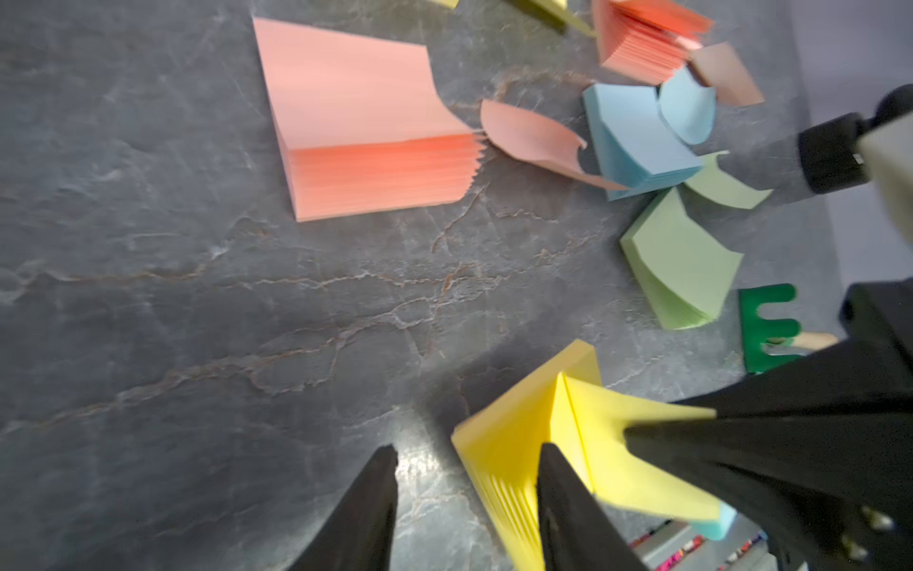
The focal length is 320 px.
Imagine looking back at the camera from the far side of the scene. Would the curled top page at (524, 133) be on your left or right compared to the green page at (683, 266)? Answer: right
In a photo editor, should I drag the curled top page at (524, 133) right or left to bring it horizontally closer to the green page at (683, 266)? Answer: right
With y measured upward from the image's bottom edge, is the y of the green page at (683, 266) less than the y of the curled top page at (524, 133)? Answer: yes
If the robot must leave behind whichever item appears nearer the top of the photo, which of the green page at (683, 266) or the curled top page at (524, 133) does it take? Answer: the green page
